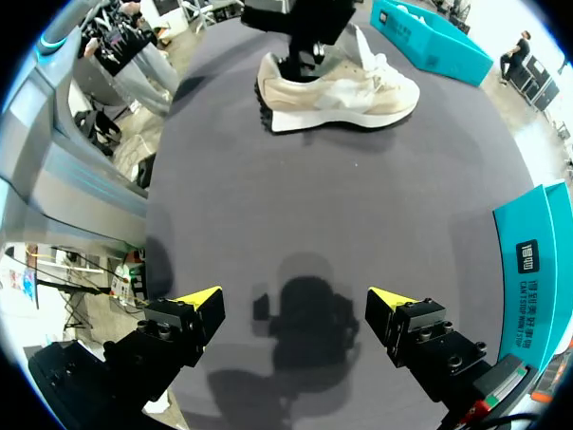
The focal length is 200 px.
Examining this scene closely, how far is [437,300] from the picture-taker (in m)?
0.210

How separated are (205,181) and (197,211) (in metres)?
0.049

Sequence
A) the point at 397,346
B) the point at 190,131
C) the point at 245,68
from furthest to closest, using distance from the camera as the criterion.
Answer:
the point at 245,68, the point at 190,131, the point at 397,346

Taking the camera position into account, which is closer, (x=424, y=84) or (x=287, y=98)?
(x=287, y=98)

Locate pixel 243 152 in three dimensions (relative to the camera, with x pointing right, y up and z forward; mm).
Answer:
(-70, 101, 306)

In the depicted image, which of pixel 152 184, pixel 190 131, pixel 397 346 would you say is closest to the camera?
pixel 397 346

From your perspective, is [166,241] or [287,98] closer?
[287,98]

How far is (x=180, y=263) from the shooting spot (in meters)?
0.267

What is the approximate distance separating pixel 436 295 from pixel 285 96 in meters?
0.363

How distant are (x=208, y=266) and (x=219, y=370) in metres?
0.163

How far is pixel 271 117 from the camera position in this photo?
0.319m

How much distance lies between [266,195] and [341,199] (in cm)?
10.6

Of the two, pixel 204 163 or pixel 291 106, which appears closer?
pixel 291 106

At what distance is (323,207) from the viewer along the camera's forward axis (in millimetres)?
267

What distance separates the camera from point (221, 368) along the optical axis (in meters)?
0.217

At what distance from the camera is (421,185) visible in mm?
259

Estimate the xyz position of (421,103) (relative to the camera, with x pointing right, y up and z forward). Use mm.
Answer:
(285, 241, 305)

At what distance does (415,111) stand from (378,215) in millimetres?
250

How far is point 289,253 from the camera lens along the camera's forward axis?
25.5 cm

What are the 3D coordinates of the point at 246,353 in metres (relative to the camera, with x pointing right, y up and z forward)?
(-0.058, -0.189, 0.222)

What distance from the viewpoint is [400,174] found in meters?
0.268

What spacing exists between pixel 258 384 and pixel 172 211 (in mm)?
301

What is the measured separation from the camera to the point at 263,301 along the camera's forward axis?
0.242 m
